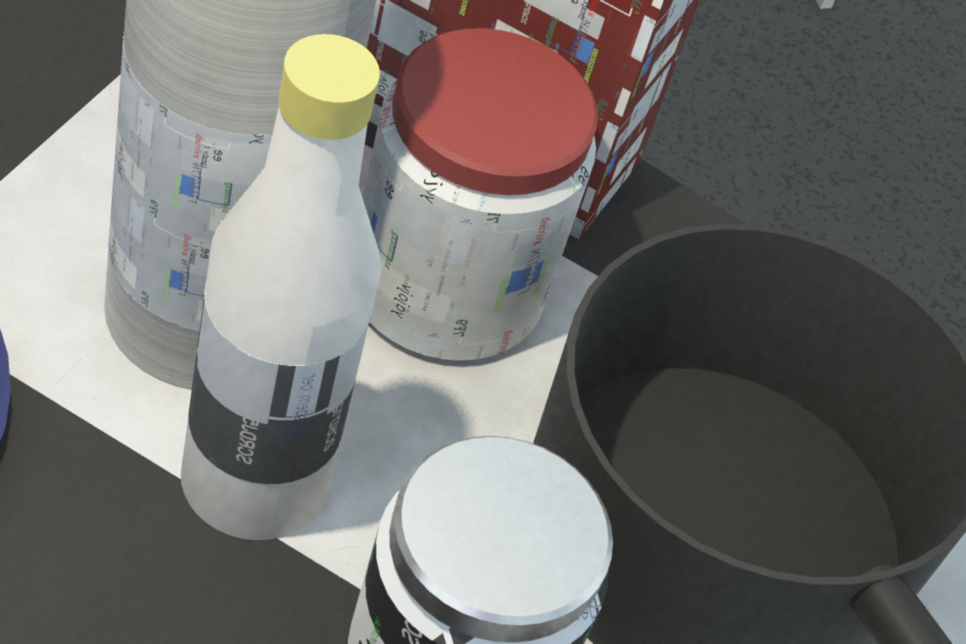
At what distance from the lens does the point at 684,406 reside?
0.85 metres

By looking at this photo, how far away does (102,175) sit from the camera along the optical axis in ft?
2.88

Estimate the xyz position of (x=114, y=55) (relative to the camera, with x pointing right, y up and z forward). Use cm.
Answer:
(-17.4, 12.6, 92.5)

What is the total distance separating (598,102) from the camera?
848 mm

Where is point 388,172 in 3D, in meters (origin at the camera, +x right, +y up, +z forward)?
(-0.038, 0.060, 0.785)

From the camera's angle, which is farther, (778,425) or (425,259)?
(778,425)

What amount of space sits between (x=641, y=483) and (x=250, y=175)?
22.2 cm

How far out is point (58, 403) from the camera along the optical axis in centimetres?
79.7

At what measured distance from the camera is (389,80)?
90.5 cm

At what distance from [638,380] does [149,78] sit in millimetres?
272

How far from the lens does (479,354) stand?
2.765ft

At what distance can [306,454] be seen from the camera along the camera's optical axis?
28.98 inches

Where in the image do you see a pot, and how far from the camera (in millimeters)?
(763, 441), 850 millimeters

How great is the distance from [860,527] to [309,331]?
28.3 cm

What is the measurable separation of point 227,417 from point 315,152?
135 millimetres

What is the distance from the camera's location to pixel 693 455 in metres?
0.84

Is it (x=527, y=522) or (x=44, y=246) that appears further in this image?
(x=44, y=246)

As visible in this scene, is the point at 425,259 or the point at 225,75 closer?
the point at 225,75

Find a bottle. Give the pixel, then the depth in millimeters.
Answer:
[287, 307], 665 millimeters
